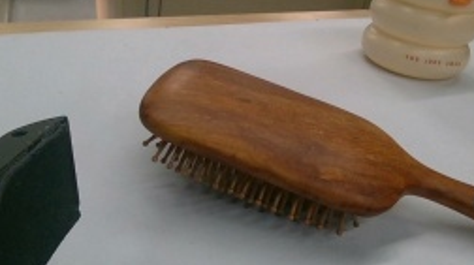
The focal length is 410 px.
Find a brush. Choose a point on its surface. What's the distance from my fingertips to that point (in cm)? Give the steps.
Where the fingertips would meet: pixel (269, 131), depth ≈ 11.2 cm
Brush: pixel (277, 140), depth ≈ 18.5 cm
Forward = object depth - fingertip depth = 18.5 - 11.2 = 7.3 cm
Right of the fingertips ≈ 1.0 cm
Down from the fingertips ≈ 0.5 cm
Total distance = sqrt(forward^2 + right^2 + down^2) = sqrt(7.3^2 + 1.0^2 + 0.5^2) = 7.4 cm
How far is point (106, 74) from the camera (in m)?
0.330
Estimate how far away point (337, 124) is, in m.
0.204
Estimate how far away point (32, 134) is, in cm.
8.4
